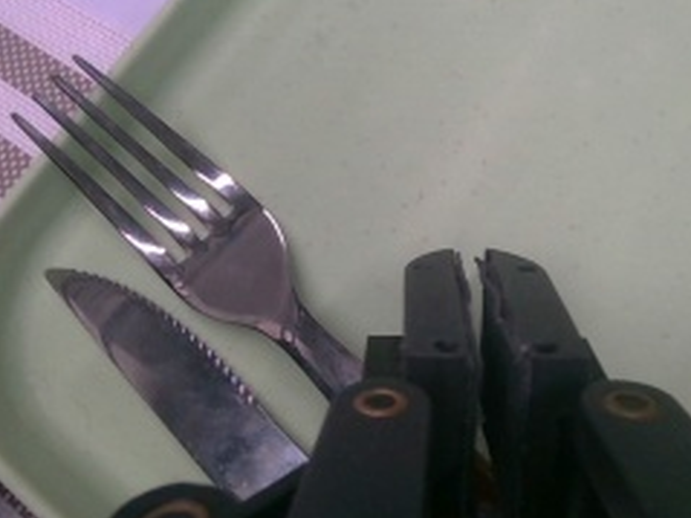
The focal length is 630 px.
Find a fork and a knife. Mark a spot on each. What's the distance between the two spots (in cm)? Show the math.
Fork: pixel (226, 276), depth ≈ 12.4 cm
Knife: pixel (180, 377), depth ≈ 12.0 cm
Gap across the image ≈ 2.1 cm
Depth gap = 12.4 - 12.0 = 0.4 cm
Total distance = sqrt(gap across the image^2 + depth gap^2) = sqrt(2.1^2 + 0.4^2) = 2.1 cm
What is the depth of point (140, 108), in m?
0.133
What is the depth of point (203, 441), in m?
0.116
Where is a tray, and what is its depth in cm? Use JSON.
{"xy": [686, 108], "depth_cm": 12.3}
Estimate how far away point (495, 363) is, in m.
0.084
